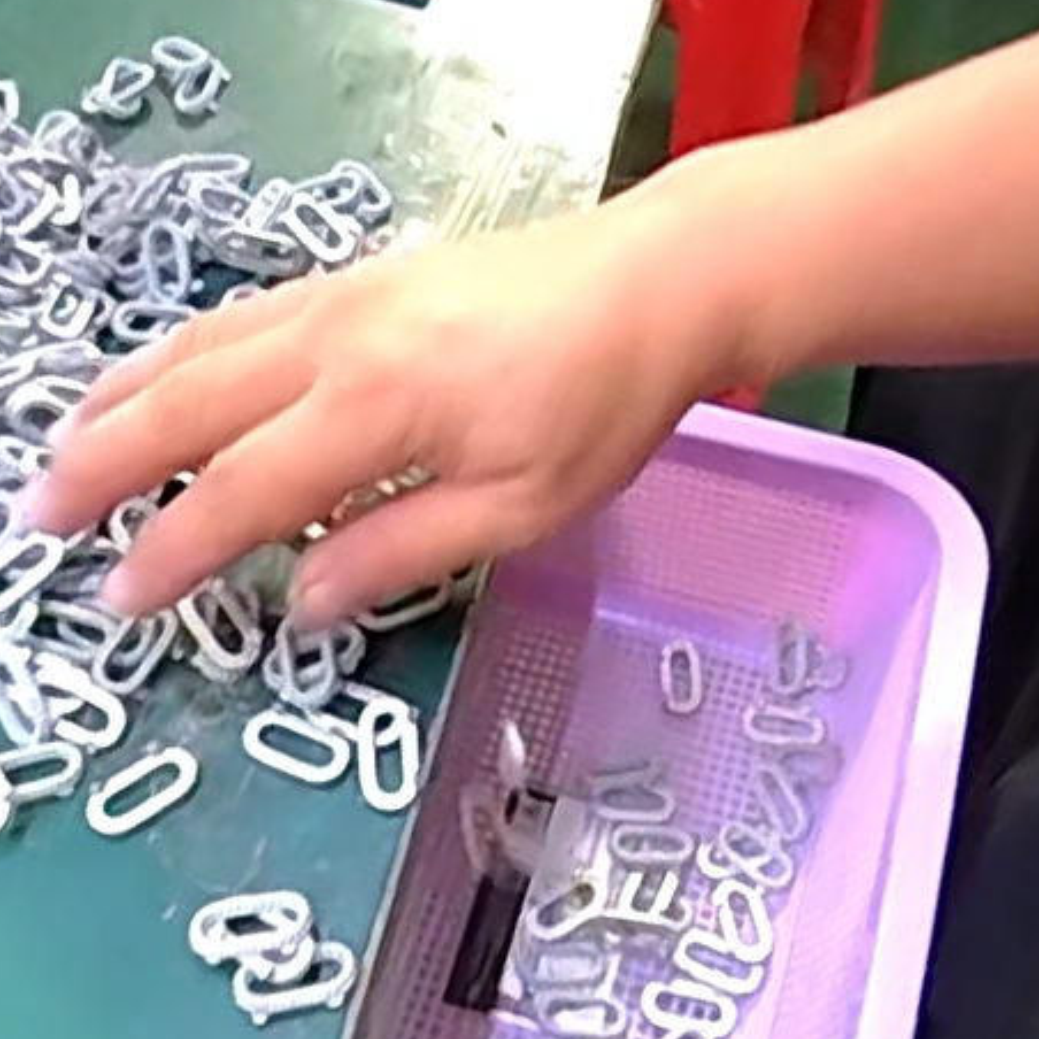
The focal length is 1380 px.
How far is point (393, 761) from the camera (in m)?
0.307
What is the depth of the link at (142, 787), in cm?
30.6
